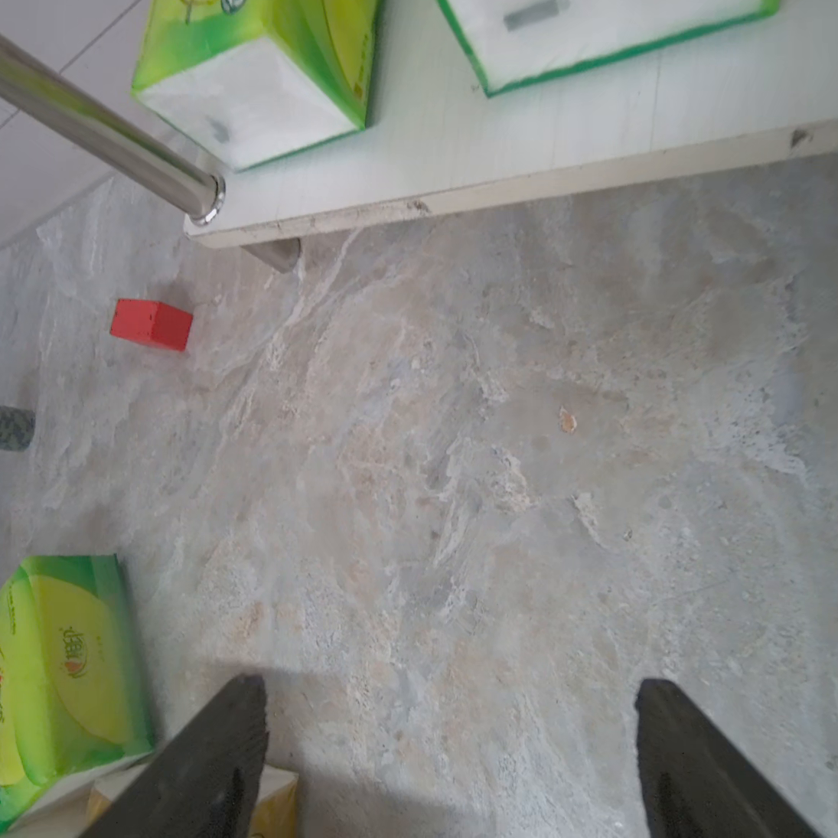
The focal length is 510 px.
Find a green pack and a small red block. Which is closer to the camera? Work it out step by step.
Green pack: pixel (252, 70), depth: about 21.6 cm
Small red block: pixel (151, 323), depth: about 38.9 cm
Depths: 21.6 < 38.9
Closer to the camera: green pack
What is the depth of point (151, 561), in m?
0.387
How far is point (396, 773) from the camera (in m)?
0.255
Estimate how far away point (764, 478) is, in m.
0.201
